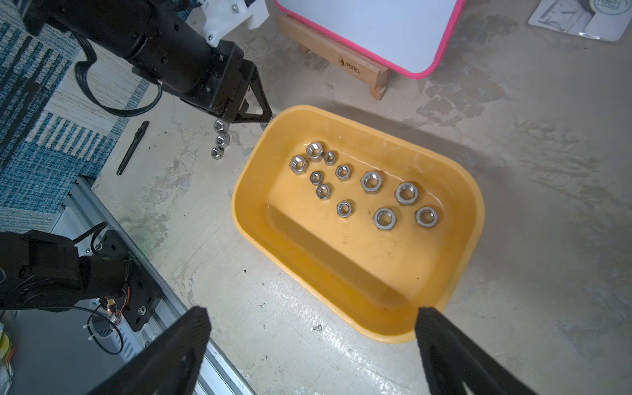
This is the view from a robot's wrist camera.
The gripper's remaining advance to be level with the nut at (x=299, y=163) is 25.1 cm.
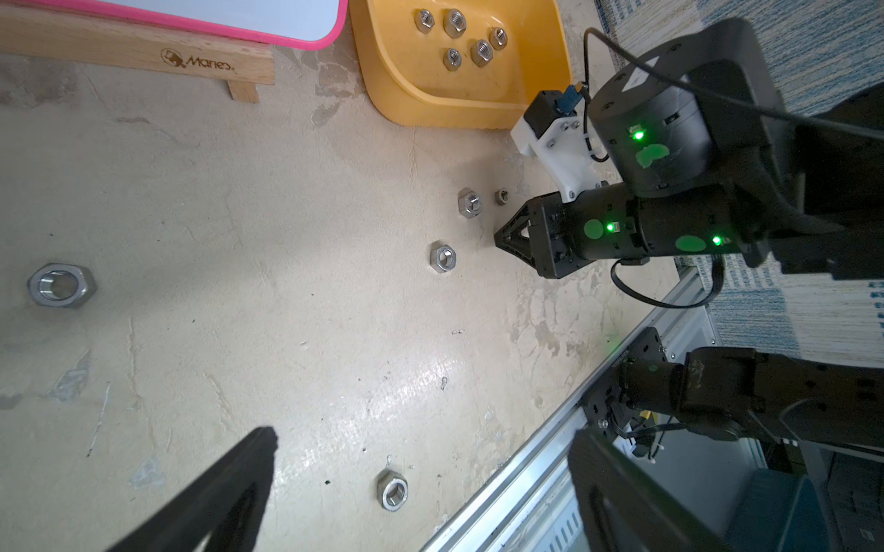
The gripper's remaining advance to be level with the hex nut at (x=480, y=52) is 36.1 cm.
